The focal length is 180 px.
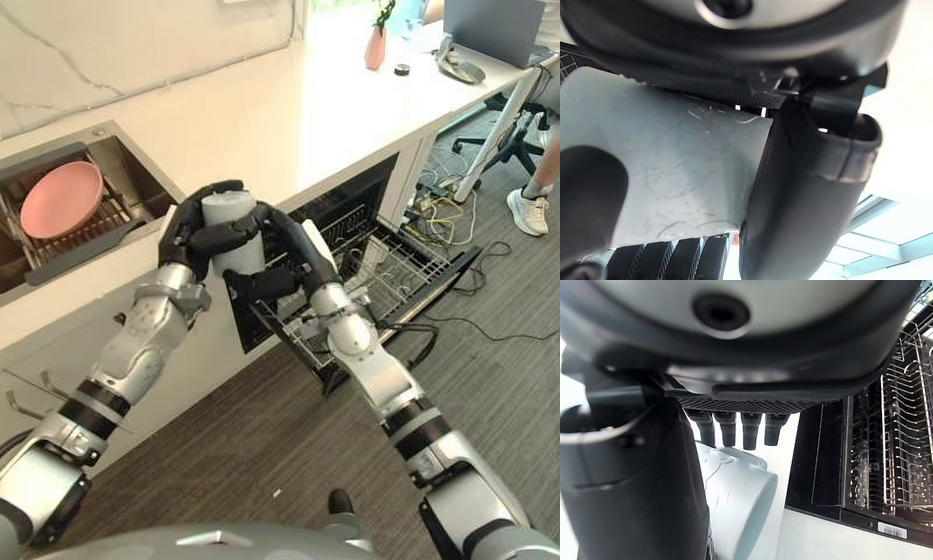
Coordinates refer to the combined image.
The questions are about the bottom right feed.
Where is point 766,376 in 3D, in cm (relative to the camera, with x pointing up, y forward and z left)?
(1.3, 5.4, -0.6)

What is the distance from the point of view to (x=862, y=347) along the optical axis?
0.05m

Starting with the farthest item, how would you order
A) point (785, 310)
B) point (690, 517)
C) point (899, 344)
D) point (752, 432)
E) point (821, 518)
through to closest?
1. point (899, 344)
2. point (821, 518)
3. point (752, 432)
4. point (690, 517)
5. point (785, 310)

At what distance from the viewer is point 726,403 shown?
85mm

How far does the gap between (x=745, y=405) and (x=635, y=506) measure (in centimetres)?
5.9

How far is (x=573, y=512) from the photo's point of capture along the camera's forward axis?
0.159 feet

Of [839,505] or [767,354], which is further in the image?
[839,505]

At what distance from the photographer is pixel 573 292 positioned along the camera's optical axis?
0.04 meters

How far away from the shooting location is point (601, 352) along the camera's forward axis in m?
0.05

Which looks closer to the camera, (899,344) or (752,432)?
(752,432)

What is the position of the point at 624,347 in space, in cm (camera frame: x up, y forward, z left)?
(1.9, 4.6, 3.2)

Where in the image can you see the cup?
(734, 508)

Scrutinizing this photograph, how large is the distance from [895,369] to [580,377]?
631 millimetres

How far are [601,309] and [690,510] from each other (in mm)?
64

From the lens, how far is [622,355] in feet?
0.16

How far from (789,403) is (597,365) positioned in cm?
6.5

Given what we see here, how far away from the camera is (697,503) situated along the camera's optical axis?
0.07m

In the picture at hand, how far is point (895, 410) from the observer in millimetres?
423
